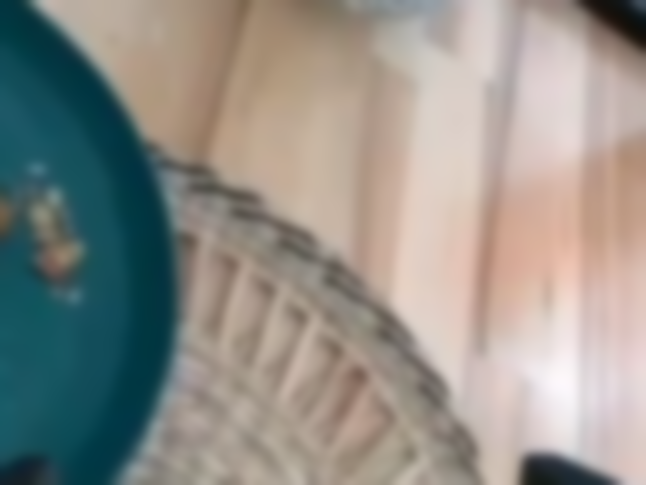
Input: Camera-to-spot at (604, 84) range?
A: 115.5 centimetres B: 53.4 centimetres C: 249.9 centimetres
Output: B
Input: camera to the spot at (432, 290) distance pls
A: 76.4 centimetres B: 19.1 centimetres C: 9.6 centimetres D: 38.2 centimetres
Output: D
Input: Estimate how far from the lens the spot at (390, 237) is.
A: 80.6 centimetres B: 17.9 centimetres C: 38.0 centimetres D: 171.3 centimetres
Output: C
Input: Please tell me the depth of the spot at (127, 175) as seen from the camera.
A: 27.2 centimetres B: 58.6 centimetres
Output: A
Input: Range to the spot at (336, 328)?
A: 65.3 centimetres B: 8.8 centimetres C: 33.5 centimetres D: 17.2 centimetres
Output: C
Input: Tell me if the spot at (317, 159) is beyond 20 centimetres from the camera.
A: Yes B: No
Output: A
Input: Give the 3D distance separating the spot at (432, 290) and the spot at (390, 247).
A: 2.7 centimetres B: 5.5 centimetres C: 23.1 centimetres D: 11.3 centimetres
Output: A
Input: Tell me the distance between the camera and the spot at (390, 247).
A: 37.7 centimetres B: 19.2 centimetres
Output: A
